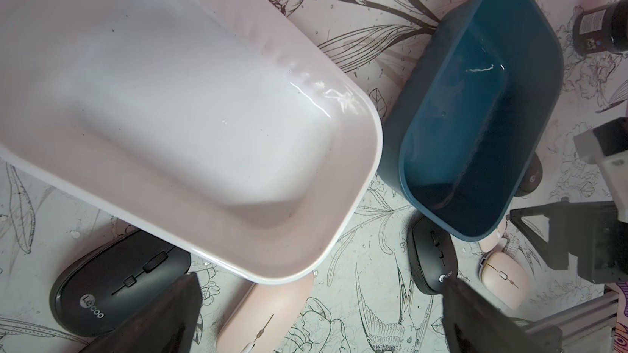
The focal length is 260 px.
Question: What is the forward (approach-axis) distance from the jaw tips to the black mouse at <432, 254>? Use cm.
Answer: 16.4

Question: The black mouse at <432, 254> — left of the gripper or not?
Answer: No

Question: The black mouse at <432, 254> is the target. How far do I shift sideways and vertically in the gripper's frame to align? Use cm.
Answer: 13.8 to the right / 16.7 down

